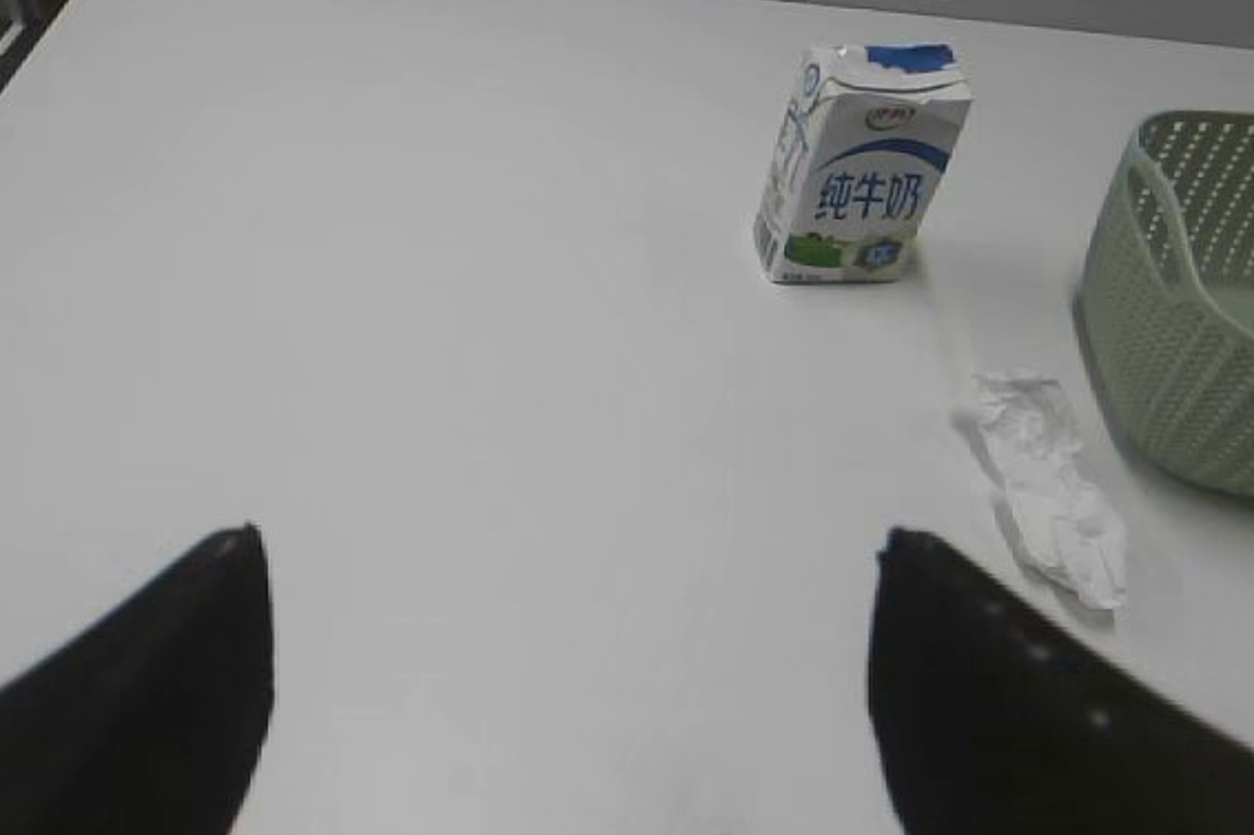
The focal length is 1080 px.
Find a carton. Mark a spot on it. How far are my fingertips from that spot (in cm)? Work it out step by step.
Where the fingertips would meet: pixel (571, 616), depth ~ 12.0 cm
Carton: pixel (878, 116), depth ~ 45.5 cm
Ahead = object depth - fingertip depth = 45.5 - 12.0 = 33.5 cm
Right of the fingertips ~ 13.4 cm
Down from the fingertips ~ -11.8 cm
Straight-line distance = sqrt(ahead**2 + right**2 + down**2) = sqrt(33.5**2 + 13.4**2 + (-11.8)**2) = 38.0 cm
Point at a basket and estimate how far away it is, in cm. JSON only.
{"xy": [1168, 286], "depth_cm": 42.1}
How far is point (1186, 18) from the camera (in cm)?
71.2
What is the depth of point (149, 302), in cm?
48.0
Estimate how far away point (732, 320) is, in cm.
50.3
